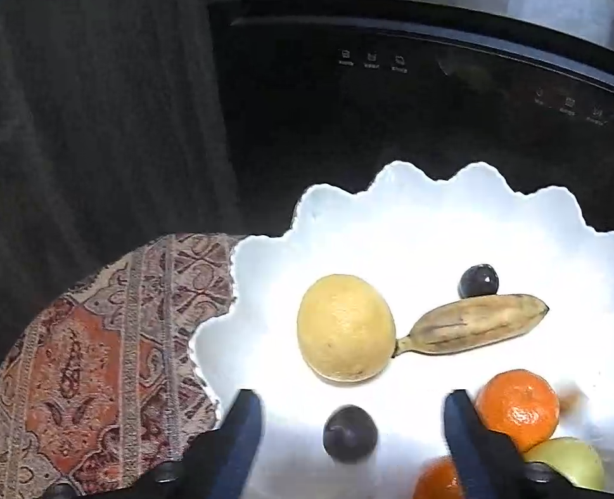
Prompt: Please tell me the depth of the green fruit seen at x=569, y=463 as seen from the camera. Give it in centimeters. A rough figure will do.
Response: 12 cm

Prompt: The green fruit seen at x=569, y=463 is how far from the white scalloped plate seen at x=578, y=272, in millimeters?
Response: 151 mm

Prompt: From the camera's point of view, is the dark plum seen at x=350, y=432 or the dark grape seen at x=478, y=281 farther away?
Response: The dark grape

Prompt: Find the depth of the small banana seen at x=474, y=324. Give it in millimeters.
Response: 209 mm

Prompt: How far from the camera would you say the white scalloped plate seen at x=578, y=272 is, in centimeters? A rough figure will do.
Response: 23 cm

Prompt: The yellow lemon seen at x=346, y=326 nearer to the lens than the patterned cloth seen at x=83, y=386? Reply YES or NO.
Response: YES

